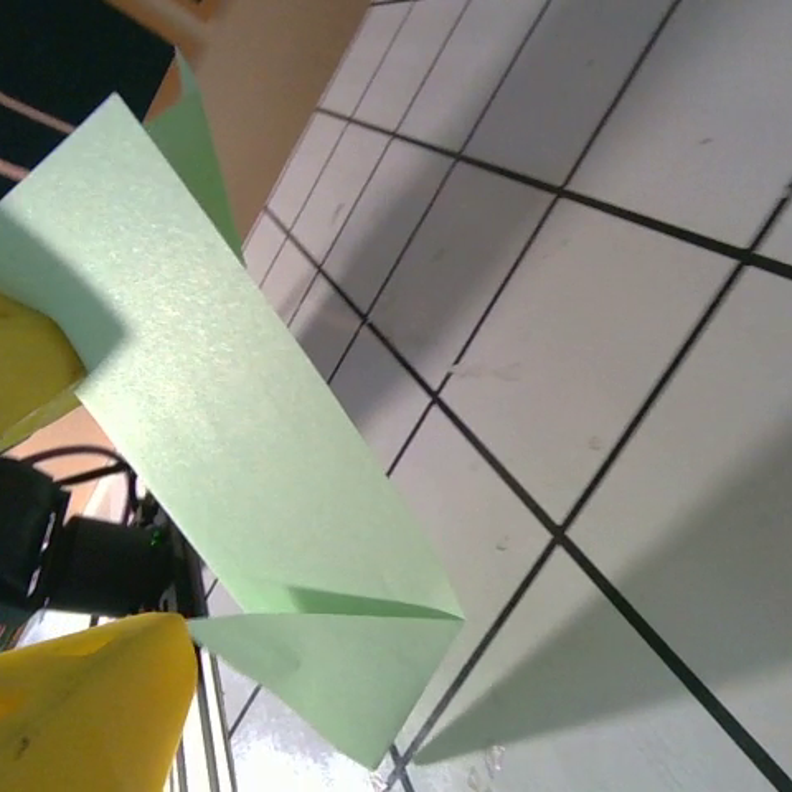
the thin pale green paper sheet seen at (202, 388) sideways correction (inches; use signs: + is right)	-2.3
